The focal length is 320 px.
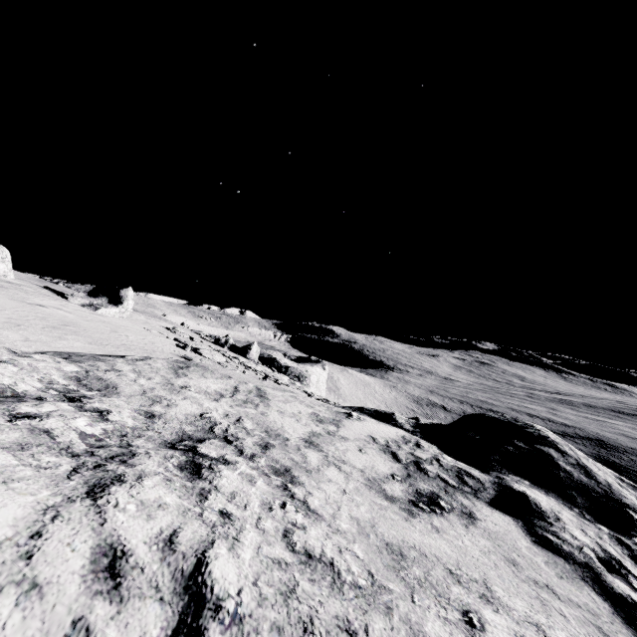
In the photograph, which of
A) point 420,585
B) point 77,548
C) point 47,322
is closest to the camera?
point 77,548

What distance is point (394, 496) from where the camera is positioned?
6.65m

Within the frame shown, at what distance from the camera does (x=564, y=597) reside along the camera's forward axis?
5.22 metres

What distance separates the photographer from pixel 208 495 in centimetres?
433

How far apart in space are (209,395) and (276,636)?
21.8 feet

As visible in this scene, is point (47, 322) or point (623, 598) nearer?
point (623, 598)

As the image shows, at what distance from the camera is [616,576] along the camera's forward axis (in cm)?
622

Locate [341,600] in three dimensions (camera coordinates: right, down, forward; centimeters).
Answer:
(26, 318, 359)

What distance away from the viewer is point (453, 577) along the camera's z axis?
4.74 meters

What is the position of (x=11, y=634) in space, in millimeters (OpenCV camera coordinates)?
(-2145, 2207, 2225)

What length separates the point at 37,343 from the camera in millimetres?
9664

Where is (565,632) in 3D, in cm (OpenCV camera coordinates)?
(347, 440, 446)

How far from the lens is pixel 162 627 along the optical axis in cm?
268

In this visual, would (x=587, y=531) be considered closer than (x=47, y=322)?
Yes

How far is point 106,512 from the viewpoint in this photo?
3209mm

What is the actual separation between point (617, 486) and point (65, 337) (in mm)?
19071

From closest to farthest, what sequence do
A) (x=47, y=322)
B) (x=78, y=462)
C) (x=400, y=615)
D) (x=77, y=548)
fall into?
(x=77, y=548), (x=400, y=615), (x=78, y=462), (x=47, y=322)

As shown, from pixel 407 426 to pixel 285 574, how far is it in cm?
938

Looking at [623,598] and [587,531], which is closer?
[623,598]

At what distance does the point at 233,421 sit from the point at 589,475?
35.4ft

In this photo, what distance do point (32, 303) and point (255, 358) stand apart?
29.9 meters

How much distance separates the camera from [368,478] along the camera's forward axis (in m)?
7.05

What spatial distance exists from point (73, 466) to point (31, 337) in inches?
341
